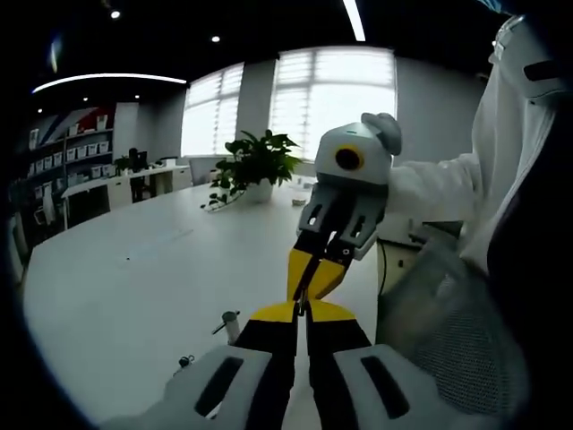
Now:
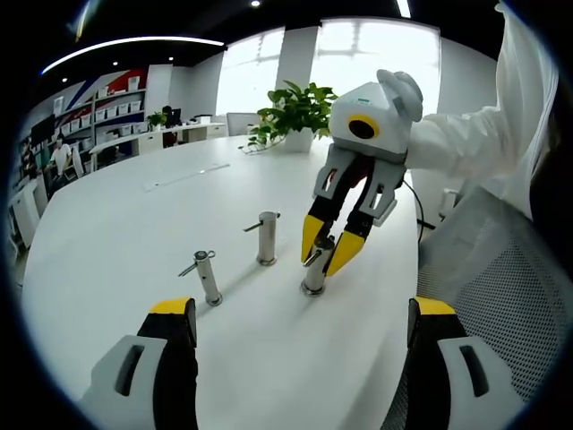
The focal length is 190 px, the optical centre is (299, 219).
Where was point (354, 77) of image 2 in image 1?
[311, 109]
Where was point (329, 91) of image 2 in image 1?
[285, 138]
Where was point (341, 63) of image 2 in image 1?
[298, 95]
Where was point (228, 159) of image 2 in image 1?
[195, 219]
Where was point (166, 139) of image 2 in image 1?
[134, 184]
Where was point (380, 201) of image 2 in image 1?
moved
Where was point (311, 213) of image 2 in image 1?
moved
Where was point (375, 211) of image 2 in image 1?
moved
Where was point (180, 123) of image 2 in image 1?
[146, 166]
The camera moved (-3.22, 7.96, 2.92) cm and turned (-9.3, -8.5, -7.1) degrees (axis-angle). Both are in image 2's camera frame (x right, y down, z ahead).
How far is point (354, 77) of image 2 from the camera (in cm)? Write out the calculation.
In image 1: (311, 109)
Lens distortion: too large to triangulate
Depth ≈ 195.2 cm
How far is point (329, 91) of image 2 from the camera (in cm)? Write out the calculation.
In image 1: (285, 138)
Lens distortion: too large to triangulate
Depth ≈ 71.5 cm
